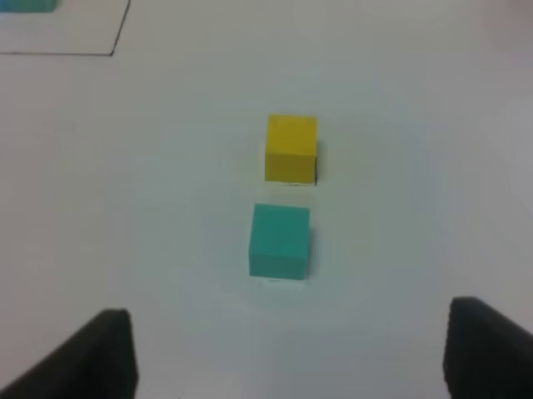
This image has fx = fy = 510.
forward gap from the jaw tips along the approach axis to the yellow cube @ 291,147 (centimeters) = 28.4
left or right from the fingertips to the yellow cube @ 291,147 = right
